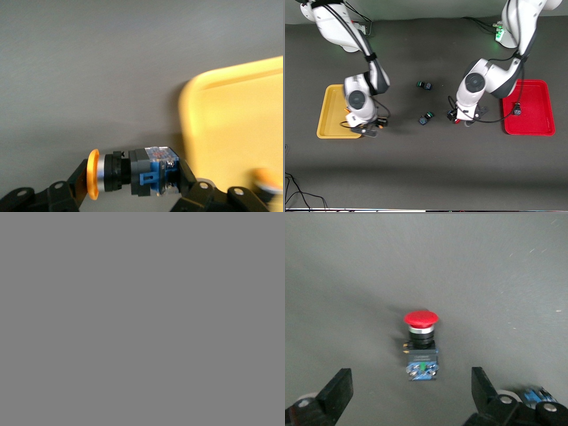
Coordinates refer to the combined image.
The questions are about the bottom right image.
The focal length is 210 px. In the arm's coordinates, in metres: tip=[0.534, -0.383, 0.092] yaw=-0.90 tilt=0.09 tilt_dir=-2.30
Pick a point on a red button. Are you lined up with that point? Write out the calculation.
Red button: at (421, 346)
Going straight down, the gripper lands at: (415, 348)
Offset right in the image ≈ 0.007 m
Offset up in the image ≈ 0.001 m
Image right, in the arm's axes = (cos(yaw), sin(yaw)) = (cos(-0.90), sin(-0.90)) = (0.622, -0.783)
Image up, in the arm's axes = (-sin(yaw), cos(yaw)) = (0.783, 0.622)
Move = offset right · image right + offset up · image up = 0.007 · (0.622, -0.783) + 0.001 · (0.783, 0.622) = (0.005, -0.005) m
New position = tip + move = (0.534, -0.383) + (0.005, -0.005) = (0.539, -0.388) m
Distance to move = √(0.005² + (-0.005)²) = 0.007 m
Lined up (within 0.02 m)? 0.007 < 0.02, so yes
